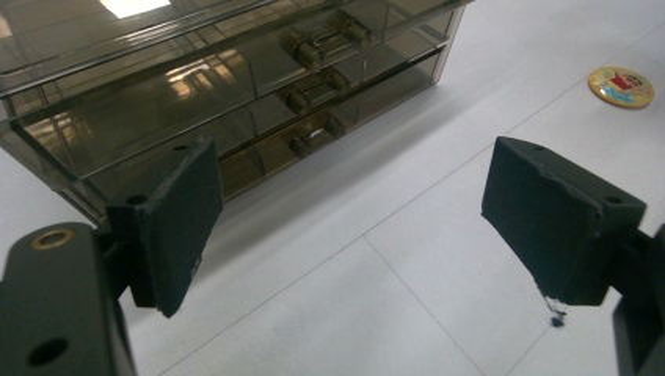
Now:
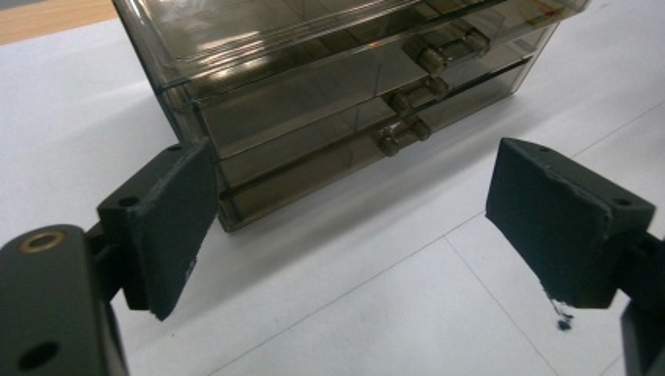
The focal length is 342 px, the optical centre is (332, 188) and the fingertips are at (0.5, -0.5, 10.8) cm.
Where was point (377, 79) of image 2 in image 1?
[252, 79]
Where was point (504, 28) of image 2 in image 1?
[397, 18]
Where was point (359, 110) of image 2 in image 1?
[253, 113]
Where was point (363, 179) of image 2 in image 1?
[280, 184]
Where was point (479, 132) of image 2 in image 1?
[401, 125]
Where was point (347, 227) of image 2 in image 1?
[262, 236]
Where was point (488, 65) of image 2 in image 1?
[401, 54]
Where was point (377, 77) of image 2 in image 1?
[252, 77]
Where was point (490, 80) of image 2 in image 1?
[405, 72]
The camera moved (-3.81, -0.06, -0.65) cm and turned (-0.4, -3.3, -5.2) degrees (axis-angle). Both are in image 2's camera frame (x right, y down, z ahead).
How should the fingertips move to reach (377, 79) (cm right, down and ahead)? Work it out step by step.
Match in image 1: (252, 79)
Lens distortion: small
Without the rotation = (252, 79) rotated by (0.4, 3.3, 5.2) degrees = (283, 72)
Parallax in x = 283 - 377 = -94 px
Pixels from centre = 283 - 332 = -49 px
Depth = (focal length · move right - pixels from centre · move ahead) / parallax = (342 · (-3.81) - (-49) · (-0.65)) / (-94) = (-1303.02 - 31.85) / (-94) = -1334.87 / (-94) = 14.2 cm
Right of the camera = (x - centre x) · depth / focal length = (377 - 332) · 14.2 / 342 = 1.9 cm
Down from the camera = (y - centre y) · depth / focal length = (79 - 188) · 14.2 / 342 = -4.5 cm
From the fingertips = (right, down, depth) - fingertips = (1.9, -4.5, 14.2) - (0.5, -0.5, 10.8) = (1.4, -4.0, 3.4) cm
Between the fingers? no
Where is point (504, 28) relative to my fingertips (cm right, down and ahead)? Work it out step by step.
Match in image 1: (397, 18)
Lens distortion: small
Without the rotation = (397, 18) rotated by (0.4, 3.3, 5.2) degrees = (434, 20)
Parallax in x = 434 - 504 = -70 px
Pixels from centre = 434 - 332 = 102 px
Depth = (focal length · move right - pixels from centre · move ahead) / parallax = (342 · (-3.81) - 102 · (-0.65)) / (-70) = (-1303.02 - (-66.3)) / (-70) = -1236.72 / (-70) = 17.7 cm
Right of the camera = (x - centre x) · depth / focal length = (504 - 332) · 17.7 / 342 = 8.9 cm
Down from the camera = (y - centre y) · depth / focal length = (28 - 188) · 17.7 / 342 = -8.3 cm
From the fingertips = (right, down, depth) - fingertips = (8.9, -8.3, 17.7) - (0.5, -0.5, 10.8) = (8.4, -7.8, 6.9) cm
Between the fingers? no
